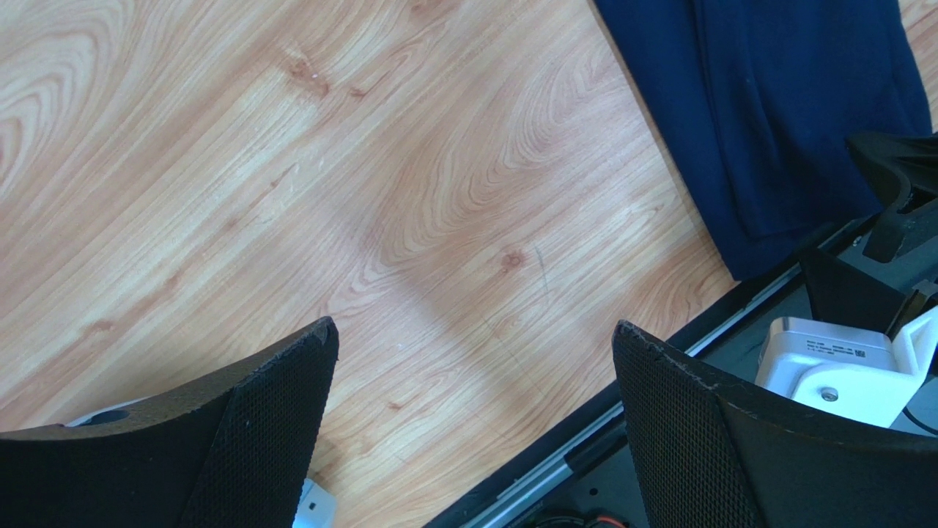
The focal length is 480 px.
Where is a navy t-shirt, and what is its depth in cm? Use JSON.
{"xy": [793, 110], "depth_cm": 29.8}
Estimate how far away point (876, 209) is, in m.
0.298
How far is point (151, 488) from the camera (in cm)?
6.4
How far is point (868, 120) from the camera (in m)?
0.296
